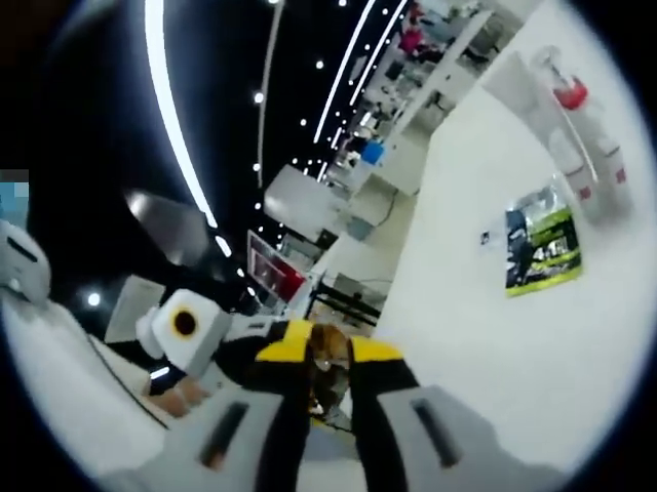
Query: What's farther from the viewpoint: pixel [265, 230] or pixel [374, 210]?
(A) pixel [374, 210] (B) pixel [265, 230]
Result: B
Query: Tell me the distance between the camera and pixel [375, 98].
(A) 9.55 metres (B) 4.51 metres (C) 20.20 metres
Result: B
Query: Given 1.4 metres, is pixel [332, 259] nearer the camera than that?
(A) No (B) Yes
Result: A
Query: Depth check: which is nearer the camera, pixel [390, 186] or pixel [395, 313]?
(A) pixel [390, 186] (B) pixel [395, 313]
Result: B
Query: How far is pixel [233, 105] from where the picture was taken?
(A) 3.96 metres (B) 11.78 metres (C) 2.30 metres (D) 6.83 metres
Result: C
